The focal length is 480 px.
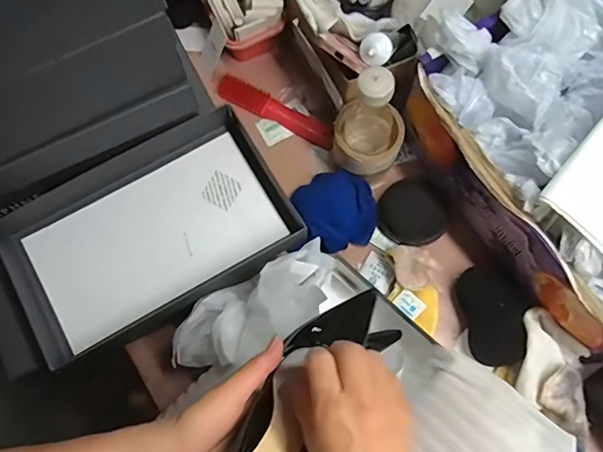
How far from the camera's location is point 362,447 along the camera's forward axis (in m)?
0.318

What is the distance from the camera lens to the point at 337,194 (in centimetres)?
65.3

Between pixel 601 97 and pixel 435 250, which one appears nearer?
pixel 601 97

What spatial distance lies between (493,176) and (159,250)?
386 mm

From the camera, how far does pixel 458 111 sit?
1.828 ft

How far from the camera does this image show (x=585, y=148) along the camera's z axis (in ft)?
1.597

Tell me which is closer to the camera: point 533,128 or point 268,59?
point 533,128

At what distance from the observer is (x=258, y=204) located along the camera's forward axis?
0.578 m

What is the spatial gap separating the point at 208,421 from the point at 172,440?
28mm

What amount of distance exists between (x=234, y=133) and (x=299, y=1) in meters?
0.204

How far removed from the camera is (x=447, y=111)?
558mm

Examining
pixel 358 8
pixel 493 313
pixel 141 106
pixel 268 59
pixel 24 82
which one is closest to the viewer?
pixel 24 82

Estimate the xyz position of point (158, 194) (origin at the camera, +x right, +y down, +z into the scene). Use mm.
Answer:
(-172, -37, 583)

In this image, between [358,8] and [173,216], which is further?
[358,8]

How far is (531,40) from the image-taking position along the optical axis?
0.549m

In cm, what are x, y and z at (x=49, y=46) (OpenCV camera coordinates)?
(-20.7, -14.6, 40.5)

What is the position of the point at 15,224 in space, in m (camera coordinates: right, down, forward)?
(-0.323, 0.000, 0.544)

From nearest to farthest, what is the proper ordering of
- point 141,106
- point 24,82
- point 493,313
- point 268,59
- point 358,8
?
point 24,82
point 141,106
point 493,313
point 358,8
point 268,59

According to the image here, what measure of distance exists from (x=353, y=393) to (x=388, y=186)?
392mm

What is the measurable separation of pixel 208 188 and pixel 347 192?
0.612 ft

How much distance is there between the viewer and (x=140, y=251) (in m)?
0.557

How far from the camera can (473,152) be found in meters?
0.545

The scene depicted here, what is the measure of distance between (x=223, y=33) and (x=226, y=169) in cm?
25.0
